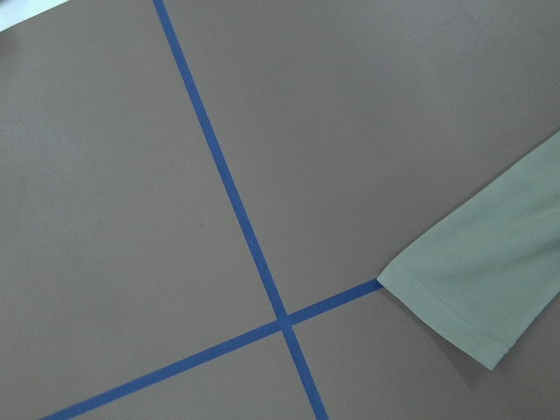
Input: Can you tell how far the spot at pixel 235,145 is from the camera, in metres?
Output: Estimated at 0.394 m.
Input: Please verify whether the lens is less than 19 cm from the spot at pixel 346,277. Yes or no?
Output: No
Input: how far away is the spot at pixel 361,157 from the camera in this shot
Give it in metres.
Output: About 0.383 m.
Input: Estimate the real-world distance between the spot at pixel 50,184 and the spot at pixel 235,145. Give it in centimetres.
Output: Around 18.8 cm, point to point.
